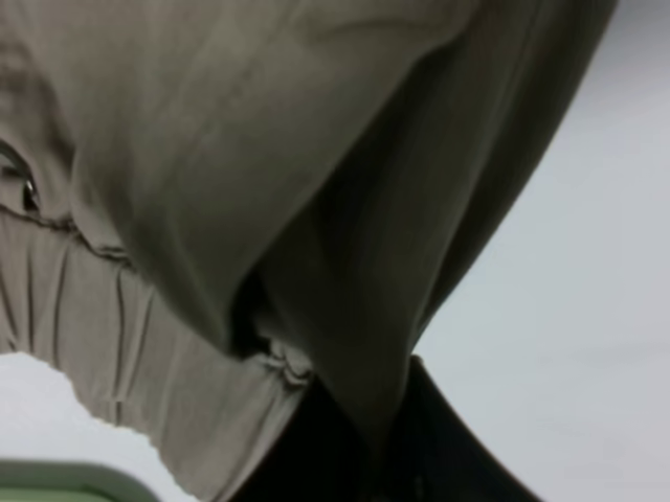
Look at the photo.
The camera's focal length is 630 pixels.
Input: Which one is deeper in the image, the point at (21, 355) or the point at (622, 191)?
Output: point at (21, 355)
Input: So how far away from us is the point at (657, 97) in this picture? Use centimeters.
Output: 19.2
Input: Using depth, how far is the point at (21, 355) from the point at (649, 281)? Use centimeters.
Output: 22.3
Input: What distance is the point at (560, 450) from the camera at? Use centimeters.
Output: 24.6
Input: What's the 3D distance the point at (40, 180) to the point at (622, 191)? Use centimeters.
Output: 18.5
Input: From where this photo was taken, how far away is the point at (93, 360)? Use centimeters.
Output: 23.0
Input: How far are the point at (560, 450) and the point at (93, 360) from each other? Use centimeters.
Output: 17.8
